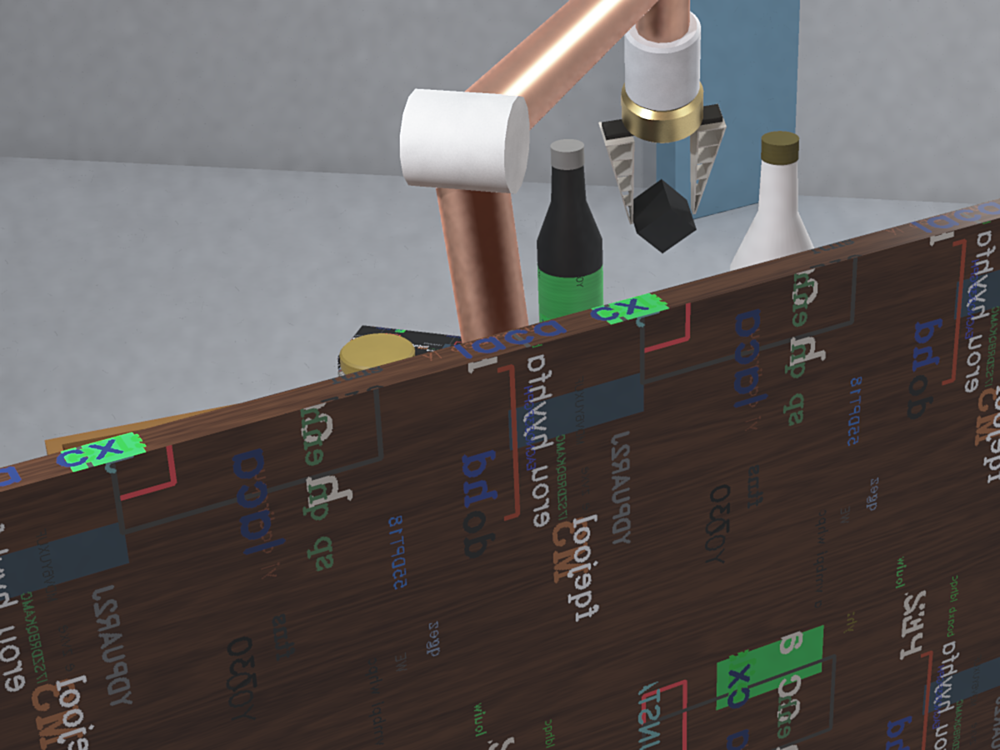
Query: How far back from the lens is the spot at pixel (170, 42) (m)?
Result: From the viewpoint of this photo, the spot at pixel (170, 42) is 4.24m away.
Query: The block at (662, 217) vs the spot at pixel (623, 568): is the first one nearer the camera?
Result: No.
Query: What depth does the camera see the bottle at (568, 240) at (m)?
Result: The distance from the camera to the bottle at (568, 240) is 1.80m.
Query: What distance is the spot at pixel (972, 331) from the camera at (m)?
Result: The photo places the spot at pixel (972, 331) at a depth of 1.11m.
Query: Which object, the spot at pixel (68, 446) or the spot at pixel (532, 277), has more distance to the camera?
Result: Ranking the spot at pixel (68, 446) and the spot at pixel (532, 277) by depth, the farther comes out as the spot at pixel (532, 277).
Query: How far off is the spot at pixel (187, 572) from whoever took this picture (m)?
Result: The spot at pixel (187, 572) has a depth from the camera of 0.94m.
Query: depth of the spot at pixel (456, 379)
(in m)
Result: The distance between the lens and the spot at pixel (456, 379) is 0.96m.
